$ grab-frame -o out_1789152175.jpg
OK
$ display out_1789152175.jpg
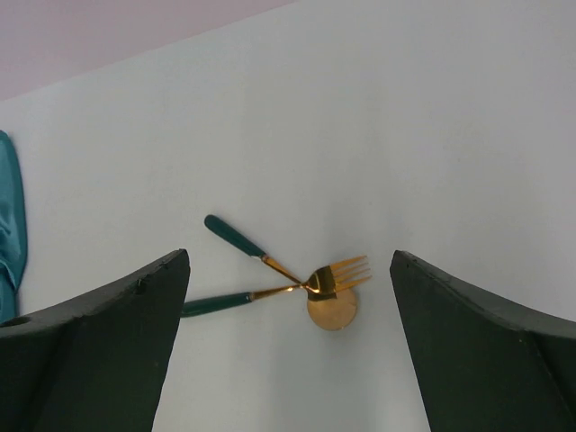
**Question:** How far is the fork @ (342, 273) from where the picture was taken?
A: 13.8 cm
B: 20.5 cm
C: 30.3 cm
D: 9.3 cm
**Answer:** C: 30.3 cm

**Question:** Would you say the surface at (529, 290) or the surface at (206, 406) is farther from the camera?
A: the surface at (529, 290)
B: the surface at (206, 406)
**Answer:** B: the surface at (206, 406)

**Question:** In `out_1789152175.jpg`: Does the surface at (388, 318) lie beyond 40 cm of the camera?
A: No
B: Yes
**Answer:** A: No

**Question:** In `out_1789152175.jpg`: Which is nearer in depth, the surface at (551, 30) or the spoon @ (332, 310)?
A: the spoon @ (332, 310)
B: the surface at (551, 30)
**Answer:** A: the spoon @ (332, 310)

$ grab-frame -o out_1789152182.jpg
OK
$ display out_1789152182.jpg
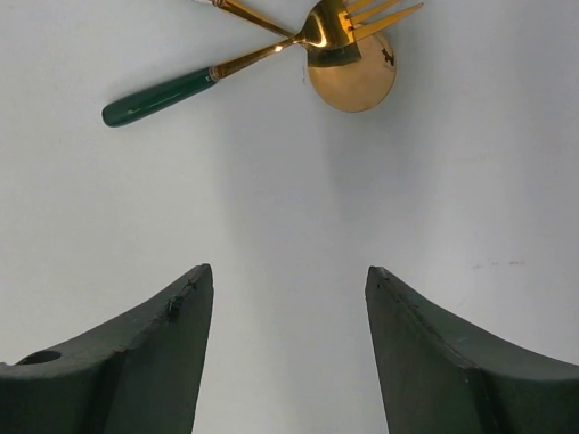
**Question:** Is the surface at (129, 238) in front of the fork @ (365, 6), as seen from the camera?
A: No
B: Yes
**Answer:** A: No

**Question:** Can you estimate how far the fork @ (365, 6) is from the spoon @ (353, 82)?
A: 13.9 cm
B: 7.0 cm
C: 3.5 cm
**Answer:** C: 3.5 cm

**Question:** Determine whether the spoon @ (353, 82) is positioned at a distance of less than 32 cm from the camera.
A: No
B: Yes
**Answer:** B: Yes

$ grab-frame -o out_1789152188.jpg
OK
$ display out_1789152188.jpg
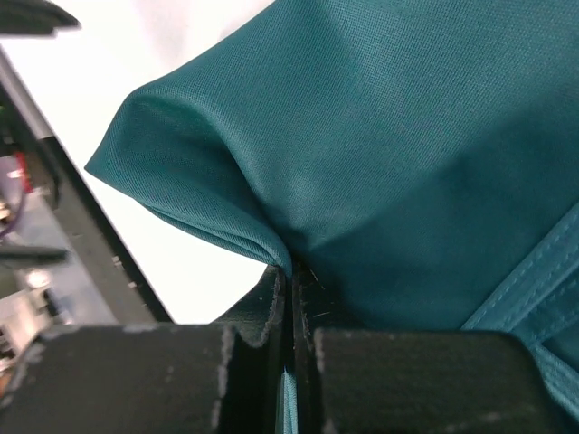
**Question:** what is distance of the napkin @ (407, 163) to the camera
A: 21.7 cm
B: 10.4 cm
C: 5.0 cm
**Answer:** B: 10.4 cm

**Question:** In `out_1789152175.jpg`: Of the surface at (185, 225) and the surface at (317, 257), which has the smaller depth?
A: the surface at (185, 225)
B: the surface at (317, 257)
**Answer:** B: the surface at (317, 257)

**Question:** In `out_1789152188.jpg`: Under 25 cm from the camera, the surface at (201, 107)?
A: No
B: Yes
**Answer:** B: Yes

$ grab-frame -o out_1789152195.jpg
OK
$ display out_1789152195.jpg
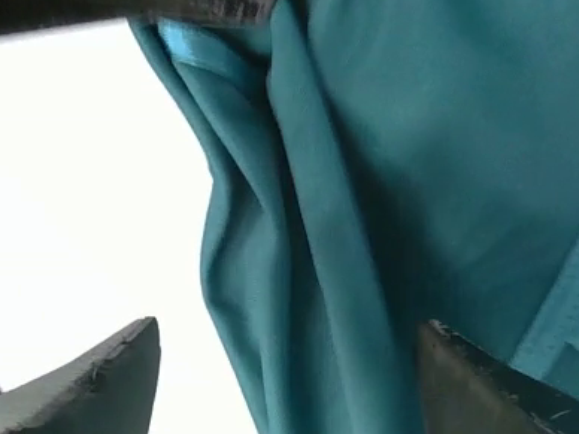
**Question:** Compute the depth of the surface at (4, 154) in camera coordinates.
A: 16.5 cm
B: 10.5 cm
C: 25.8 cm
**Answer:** C: 25.8 cm

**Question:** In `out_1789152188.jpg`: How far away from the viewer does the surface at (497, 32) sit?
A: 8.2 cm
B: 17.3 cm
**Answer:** A: 8.2 cm

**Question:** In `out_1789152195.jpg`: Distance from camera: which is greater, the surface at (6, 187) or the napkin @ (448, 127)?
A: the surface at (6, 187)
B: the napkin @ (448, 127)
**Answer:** A: the surface at (6, 187)

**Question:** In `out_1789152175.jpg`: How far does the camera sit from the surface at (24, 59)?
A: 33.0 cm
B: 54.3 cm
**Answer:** B: 54.3 cm

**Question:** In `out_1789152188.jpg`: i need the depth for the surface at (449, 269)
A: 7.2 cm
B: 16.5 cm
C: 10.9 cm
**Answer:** C: 10.9 cm

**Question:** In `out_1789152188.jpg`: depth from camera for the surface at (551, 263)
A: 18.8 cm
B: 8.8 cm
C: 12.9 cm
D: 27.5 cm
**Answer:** B: 8.8 cm

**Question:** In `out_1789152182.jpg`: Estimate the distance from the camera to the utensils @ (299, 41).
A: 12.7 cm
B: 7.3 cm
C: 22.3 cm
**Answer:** C: 22.3 cm

